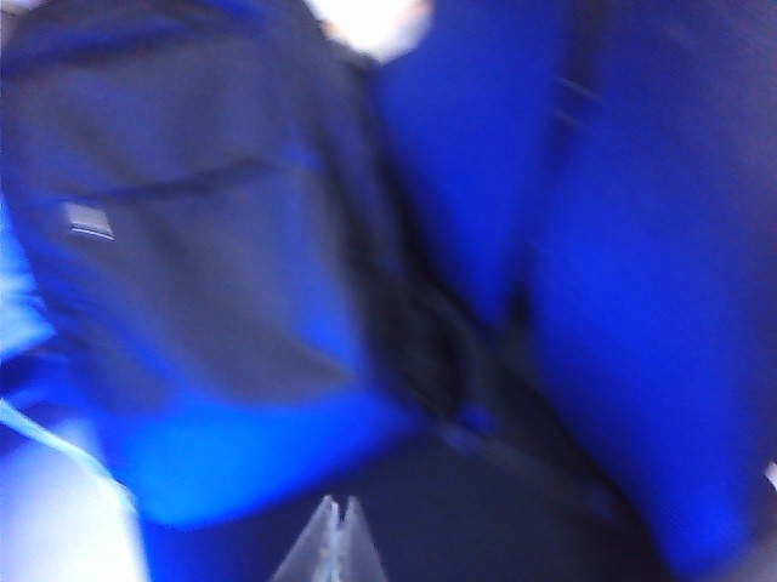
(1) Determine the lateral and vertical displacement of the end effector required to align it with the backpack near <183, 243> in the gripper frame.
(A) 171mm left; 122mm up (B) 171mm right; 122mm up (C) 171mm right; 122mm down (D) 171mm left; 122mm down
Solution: D
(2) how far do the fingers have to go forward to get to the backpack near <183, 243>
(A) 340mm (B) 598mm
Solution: A
